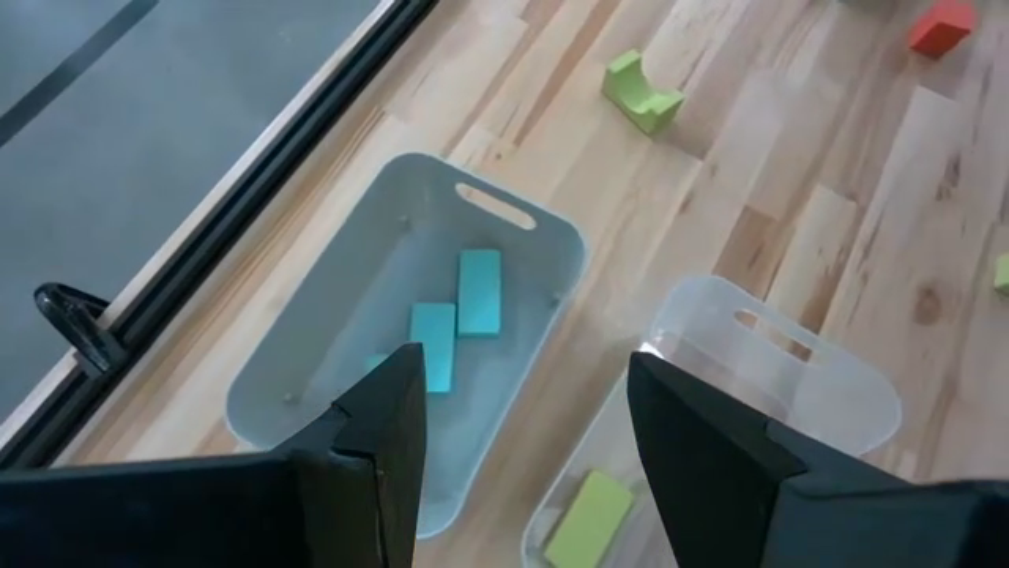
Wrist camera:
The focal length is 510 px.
1. What's the minimum gripper opening that fits around the blue block at (x=481, y=259)?
For the blue block at (x=481, y=259), the width is 3.0 cm.
2. At what distance from the camera does the blue block at (x=481, y=259) appear?
The distance between the lens and the blue block at (x=481, y=259) is 36.3 cm.
3. How long do you think the blue block at (x=481, y=259) is?
In real life, the blue block at (x=481, y=259) is about 6.1 cm long.
